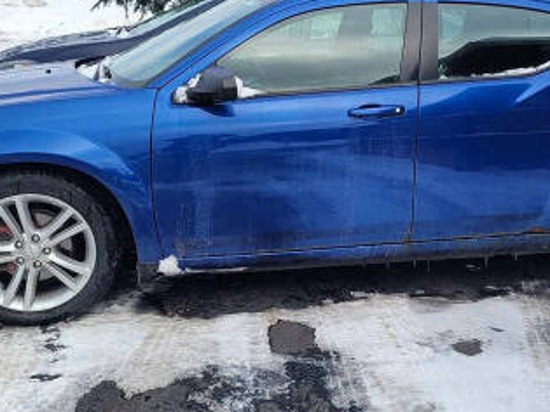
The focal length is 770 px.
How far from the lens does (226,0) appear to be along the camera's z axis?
443cm

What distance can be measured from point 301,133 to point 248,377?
3.55 ft

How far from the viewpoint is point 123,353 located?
3.39m

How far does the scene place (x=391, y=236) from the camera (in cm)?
369

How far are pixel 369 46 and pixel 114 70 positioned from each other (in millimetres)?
1316

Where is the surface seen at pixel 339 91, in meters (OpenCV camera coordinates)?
(0.30, -0.53, 3.55)

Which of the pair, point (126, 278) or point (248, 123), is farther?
point (126, 278)

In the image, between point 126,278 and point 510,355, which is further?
point 126,278

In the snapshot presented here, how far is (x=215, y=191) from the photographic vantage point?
11.6 ft

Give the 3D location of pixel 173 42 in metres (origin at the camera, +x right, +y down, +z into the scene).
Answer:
(-0.51, -0.83, 3.97)

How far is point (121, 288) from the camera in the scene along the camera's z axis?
4073 mm

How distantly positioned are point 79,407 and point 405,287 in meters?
1.74

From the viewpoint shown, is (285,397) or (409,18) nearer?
(285,397)

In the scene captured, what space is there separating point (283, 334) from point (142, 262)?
723 mm

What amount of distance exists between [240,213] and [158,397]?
90cm

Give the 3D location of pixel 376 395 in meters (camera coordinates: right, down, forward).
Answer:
(0.39, 0.72, 3.00)

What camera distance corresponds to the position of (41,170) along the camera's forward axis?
355 cm

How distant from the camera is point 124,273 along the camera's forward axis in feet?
14.0

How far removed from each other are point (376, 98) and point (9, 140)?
1619 mm

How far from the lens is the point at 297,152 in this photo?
351 centimetres

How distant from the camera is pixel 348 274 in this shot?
4177 millimetres
